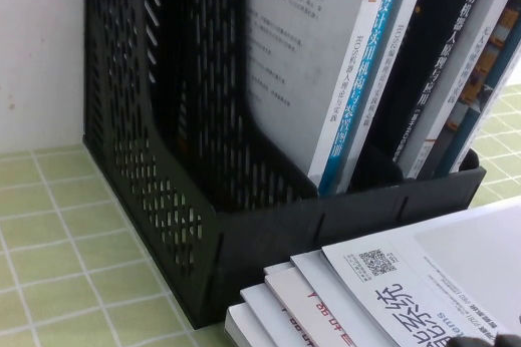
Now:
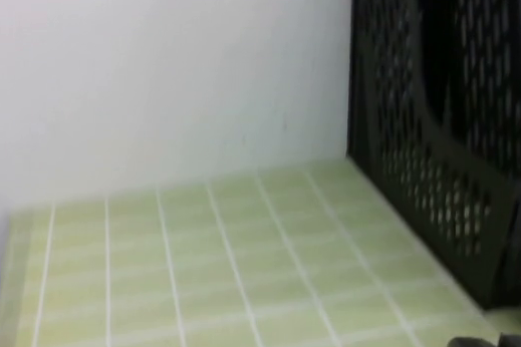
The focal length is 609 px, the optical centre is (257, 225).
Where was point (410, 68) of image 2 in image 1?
[137, 75]
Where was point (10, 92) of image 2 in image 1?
out of view
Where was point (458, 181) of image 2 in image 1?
[176, 201]
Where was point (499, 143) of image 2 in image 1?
[226, 150]
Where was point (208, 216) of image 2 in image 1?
out of view
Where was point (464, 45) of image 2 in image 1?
[196, 46]
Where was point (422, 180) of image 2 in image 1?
[148, 189]
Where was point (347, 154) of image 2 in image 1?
[83, 140]
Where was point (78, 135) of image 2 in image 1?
out of view
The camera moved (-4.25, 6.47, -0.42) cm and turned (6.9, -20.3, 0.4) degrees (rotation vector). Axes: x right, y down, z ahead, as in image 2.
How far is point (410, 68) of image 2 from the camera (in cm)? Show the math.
Match in image 1: (137, 75)
Lens distortion: small
With the camera's turn undone = (137, 75) rotated by (-6.9, 20.3, -0.4) degrees = (355, 152)
Parallax in y = 152 - 68 = 84 px
Pixels from centre = 152 - 225 = -73 px
Depth = (focal length * move down - pixels from centre * move ahead) / parallax = (609 * 6.47 - (-73) * (-0.42)) / 84 = (3940.23 - 30.66) / 84 = 3909.57 / 84 = 46.5 cm
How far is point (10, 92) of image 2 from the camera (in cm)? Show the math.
Match in image 1: out of view, so can't triangulate
Depth by eye: about 51.5 cm
